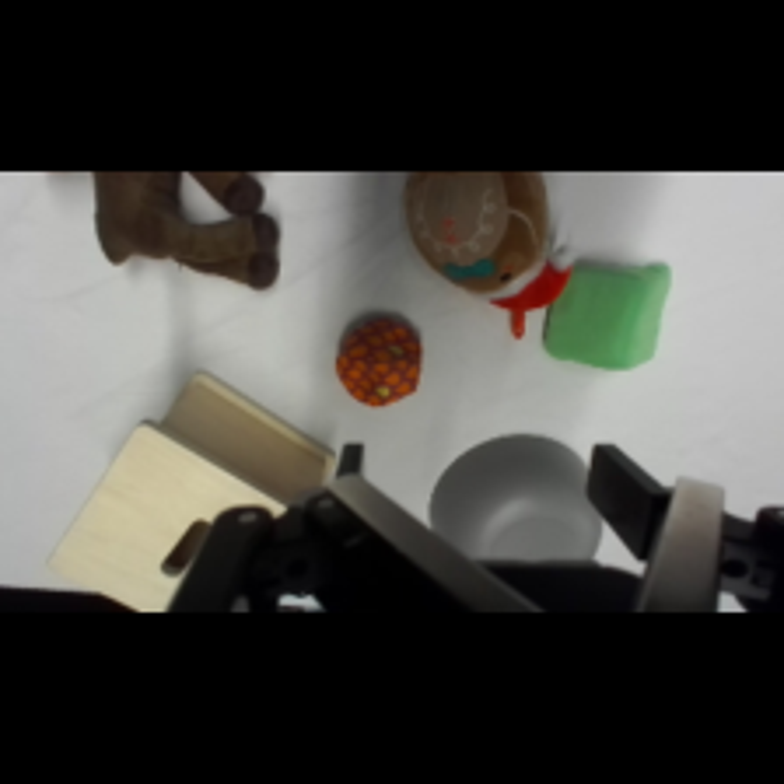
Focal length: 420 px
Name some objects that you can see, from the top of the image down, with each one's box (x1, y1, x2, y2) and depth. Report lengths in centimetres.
1. dark brown stuffed animal: [94, 172, 280, 290], 30.2 cm
2. brown gingerbread plush toy: [406, 172, 570, 340], 26.8 cm
3. green block: [546, 262, 672, 371], 33.7 cm
4. orange patterned ball: [336, 318, 424, 406], 32.8 cm
5. gray bowl: [430, 438, 602, 564], 40.8 cm

